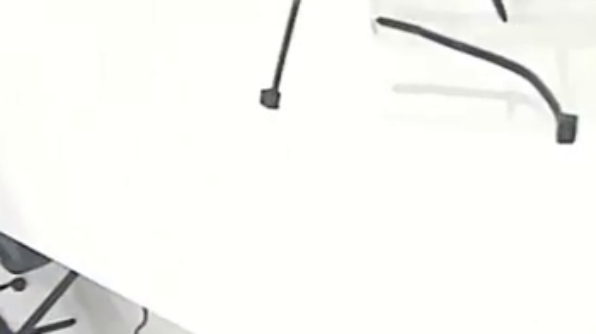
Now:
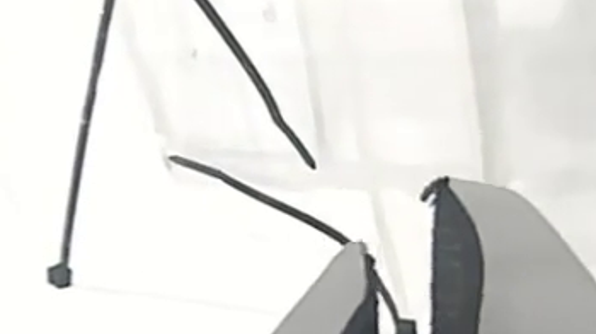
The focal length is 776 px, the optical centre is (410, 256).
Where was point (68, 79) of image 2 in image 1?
out of view
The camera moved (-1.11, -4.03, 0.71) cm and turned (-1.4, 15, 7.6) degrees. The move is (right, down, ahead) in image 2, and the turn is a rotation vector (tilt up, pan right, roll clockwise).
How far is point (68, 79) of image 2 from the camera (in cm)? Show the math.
Match in image 1: out of view, so can't triangulate
Depth by eye: about 19.7 cm
